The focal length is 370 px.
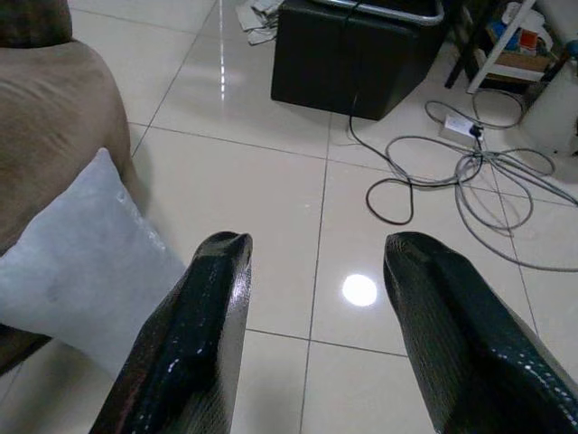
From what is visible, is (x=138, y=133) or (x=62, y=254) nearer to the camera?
(x=62, y=254)

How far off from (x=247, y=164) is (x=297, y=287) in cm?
38.6

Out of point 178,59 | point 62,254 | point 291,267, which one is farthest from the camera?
point 178,59

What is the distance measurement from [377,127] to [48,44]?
883 millimetres

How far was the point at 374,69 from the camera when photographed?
41.24 inches

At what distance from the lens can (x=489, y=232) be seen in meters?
1.007

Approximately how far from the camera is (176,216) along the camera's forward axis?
922 millimetres

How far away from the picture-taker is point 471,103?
1.305 meters

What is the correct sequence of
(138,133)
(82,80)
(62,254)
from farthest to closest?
(138,133) → (82,80) → (62,254)

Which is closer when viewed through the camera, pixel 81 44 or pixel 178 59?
pixel 81 44

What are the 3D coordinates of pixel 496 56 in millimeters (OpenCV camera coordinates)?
(690, -525, 1225)

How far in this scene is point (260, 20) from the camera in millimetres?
1399

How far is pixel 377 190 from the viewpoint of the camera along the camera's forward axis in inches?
41.10

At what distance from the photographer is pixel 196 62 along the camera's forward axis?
126.0 centimetres

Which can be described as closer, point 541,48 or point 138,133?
point 138,133

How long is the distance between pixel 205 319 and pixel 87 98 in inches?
27.07

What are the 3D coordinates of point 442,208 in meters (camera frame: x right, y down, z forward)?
(0.433, -0.017, 1.034)

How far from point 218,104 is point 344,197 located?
502mm

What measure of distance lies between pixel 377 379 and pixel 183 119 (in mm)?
870

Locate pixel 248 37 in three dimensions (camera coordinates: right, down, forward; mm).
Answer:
(-148, -657, 1370)

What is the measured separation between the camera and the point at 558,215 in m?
1.068

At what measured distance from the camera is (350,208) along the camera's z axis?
998mm

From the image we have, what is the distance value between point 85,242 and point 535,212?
1137mm
